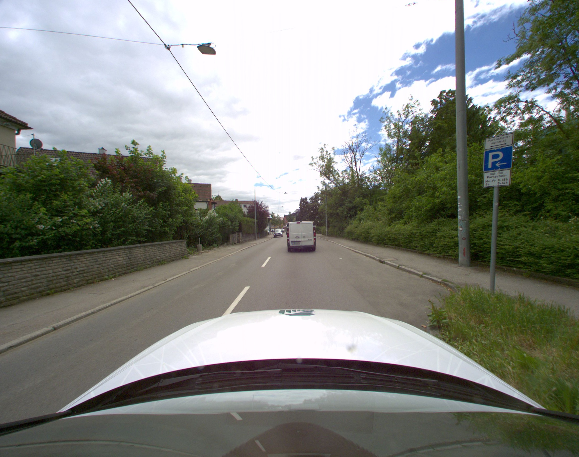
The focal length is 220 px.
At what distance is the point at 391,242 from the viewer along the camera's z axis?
45.1 feet

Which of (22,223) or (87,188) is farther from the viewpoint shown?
(87,188)

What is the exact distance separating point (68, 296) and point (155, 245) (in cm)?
584

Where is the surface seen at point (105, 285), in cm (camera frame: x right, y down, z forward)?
(-566, 174, 650)

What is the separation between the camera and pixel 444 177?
1134 centimetres

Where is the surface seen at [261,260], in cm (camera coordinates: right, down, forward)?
(-163, 165, 1105)

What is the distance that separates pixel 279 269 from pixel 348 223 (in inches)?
696

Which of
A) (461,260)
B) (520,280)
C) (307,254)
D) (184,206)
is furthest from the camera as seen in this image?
(184,206)

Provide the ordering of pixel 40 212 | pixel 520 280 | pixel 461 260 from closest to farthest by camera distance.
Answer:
pixel 520 280
pixel 40 212
pixel 461 260

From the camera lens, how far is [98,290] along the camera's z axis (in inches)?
236

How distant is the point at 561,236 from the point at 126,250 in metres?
12.6

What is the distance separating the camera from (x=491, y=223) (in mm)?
6925

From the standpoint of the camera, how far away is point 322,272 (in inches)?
293

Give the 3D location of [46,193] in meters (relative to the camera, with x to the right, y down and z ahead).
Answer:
(-7.33, -1.00, 6.42)

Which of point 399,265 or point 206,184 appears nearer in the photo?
point 399,265

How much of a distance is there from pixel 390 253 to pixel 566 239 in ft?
20.8

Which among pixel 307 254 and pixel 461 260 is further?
pixel 307 254

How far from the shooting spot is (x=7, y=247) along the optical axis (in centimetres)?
539

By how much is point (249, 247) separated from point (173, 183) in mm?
8847

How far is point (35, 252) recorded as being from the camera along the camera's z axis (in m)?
5.91

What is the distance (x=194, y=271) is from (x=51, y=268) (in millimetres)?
4063

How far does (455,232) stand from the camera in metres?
8.00

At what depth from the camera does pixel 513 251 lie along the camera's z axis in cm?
606
